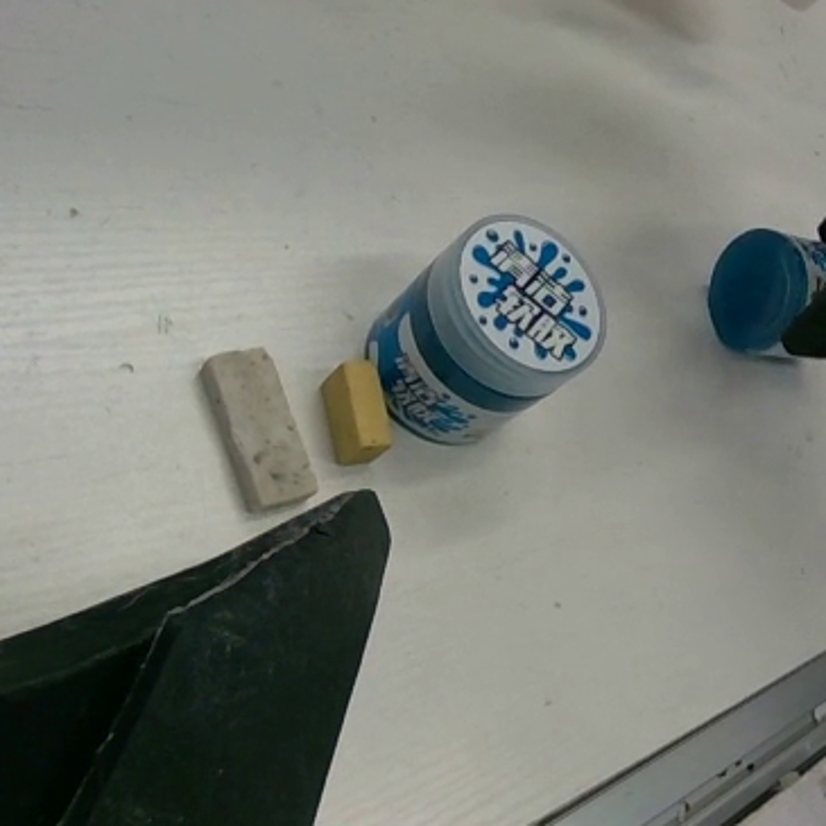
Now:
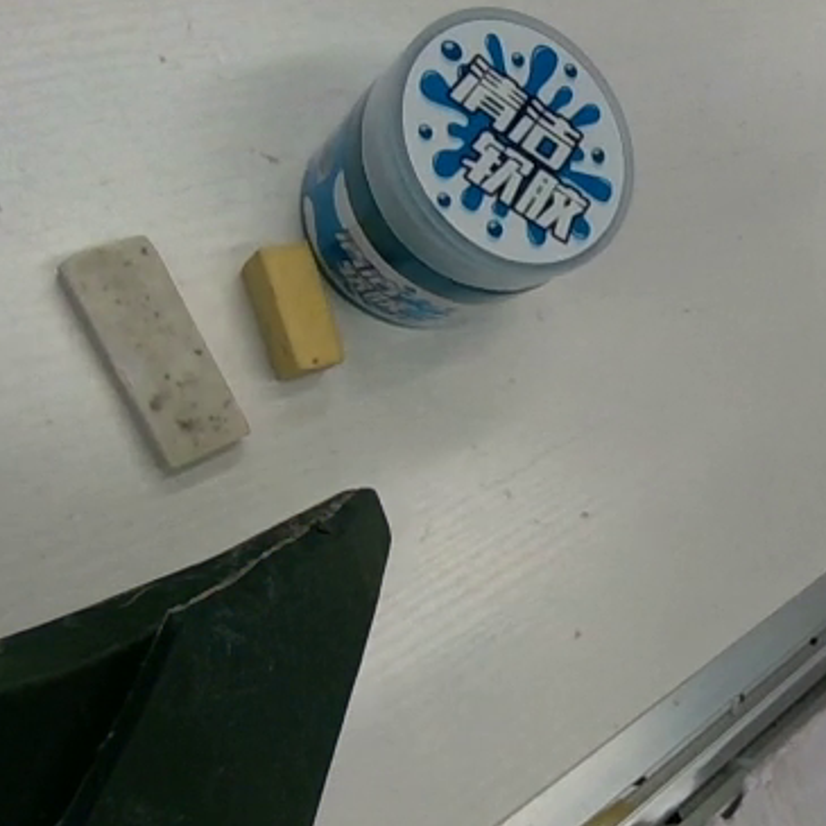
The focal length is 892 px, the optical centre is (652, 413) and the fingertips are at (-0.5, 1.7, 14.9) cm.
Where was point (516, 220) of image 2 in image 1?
[528, 341]
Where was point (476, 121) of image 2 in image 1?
[505, 278]
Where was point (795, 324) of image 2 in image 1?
[725, 486]
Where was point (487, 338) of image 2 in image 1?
[491, 459]
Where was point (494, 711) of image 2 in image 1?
[475, 763]
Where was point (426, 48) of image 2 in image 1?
[476, 233]
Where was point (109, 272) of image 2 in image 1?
[240, 367]
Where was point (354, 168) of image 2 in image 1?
[418, 308]
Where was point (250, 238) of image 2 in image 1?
[328, 365]
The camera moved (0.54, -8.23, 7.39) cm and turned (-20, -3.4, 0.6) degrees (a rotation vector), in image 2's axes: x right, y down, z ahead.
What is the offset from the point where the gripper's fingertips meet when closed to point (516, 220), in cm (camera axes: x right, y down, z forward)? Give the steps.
Match in image 1: (528, 341)
Lens distortion: small
With the camera's turn undone = (528, 341) rotated by (20, 3.4, -0.6) degrees = (570, 7)
Disparity in y = 7 - 220 = -213 px
Pixels from centre = 7 - 413 = -406 px
Depth = (focal length · move down - pixels from centre · move ahead) / disparity = (892 · (-8.23) - (-406) · 7.39) / (-213) = (-7341.16 - (-3000.34)) / (-213) = -4340.82 / (-213) = 20.4 cm
Right of the camera = (x - centre x) · depth / focal length = (516 - 652) · 20.4 / 892 = -3.1 cm
Down from the camera = (y - centre y) · depth / focal length = (220 - 413) · 20.4 / 892 = -4.4 cm
From the fingertips = (right, down, depth) - fingertips = (-3.1, -4.4, 20.4) - (-0.5, 1.7, 14.9) = (-2.6, -6.1, 5.5) cm
Is that point where the fingertips would close? no
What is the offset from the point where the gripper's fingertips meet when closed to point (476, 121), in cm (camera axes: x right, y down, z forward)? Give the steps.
Match in image 1: (505, 278)
Lens distortion: small
With the camera's turn undone = (505, 278) rotated by (20, 3.4, -0.6) degrees = (541, -69)
Disparity in y = -69 - 121 = -190 px
Pixels from centre = -69 - 413 = -482 px
Depth = (focal length · move down - pixels from centre · move ahead) / disparity = (892 · (-8.23) - (-482) · 7.39) / (-190) = (-7341.16 - (-3561.98)) / (-190) = -3779.18 / (-190) = 19.9 cm
Right of the camera = (x - centre x) · depth / focal length = (476 - 652) · 19.9 / 892 = -3.9 cm
Down from the camera = (y - centre y) · depth / focal length = (121 - 413) · 19.9 / 892 = -6.5 cm
From the fingertips = (right, down, depth) - fingertips = (-3.9, -6.5, 19.9) - (-0.5, 1.7, 14.9) = (-3.4, -8.2, 5.0) cm
Is that point where the fingertips would close? no
